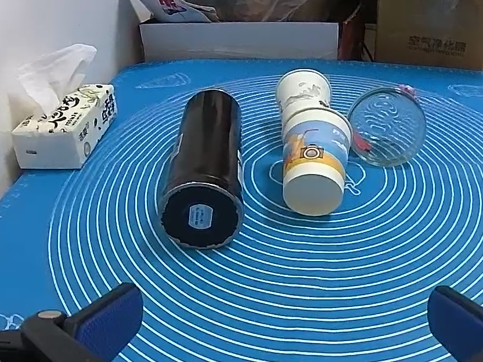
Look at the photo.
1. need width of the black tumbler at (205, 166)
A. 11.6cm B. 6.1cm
B
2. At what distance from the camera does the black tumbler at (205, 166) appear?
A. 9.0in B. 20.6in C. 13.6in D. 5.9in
C
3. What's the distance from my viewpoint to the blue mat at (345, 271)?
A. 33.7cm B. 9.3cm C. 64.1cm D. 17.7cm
A
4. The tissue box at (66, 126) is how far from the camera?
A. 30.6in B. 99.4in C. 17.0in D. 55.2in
C
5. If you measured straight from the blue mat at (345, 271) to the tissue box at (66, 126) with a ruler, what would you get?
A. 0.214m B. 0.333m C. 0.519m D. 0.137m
B
